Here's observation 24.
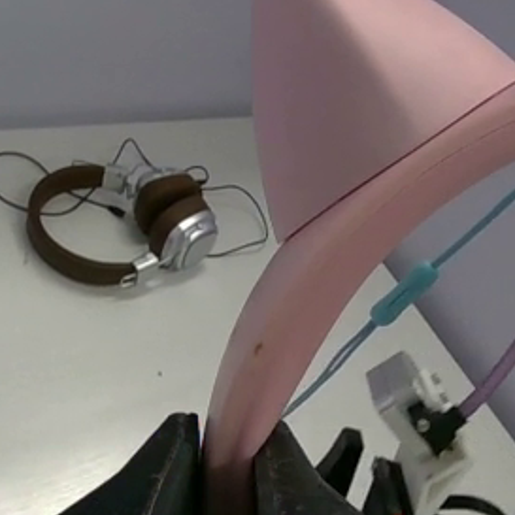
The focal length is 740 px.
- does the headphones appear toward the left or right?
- left
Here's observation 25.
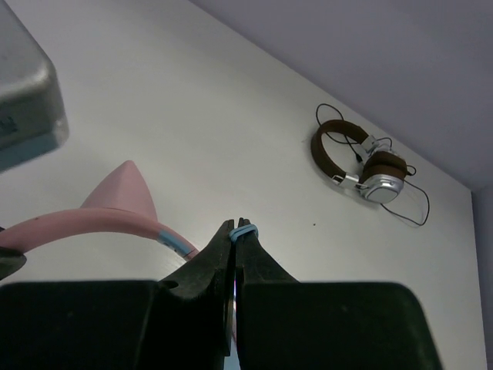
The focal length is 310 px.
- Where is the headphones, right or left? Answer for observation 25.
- right
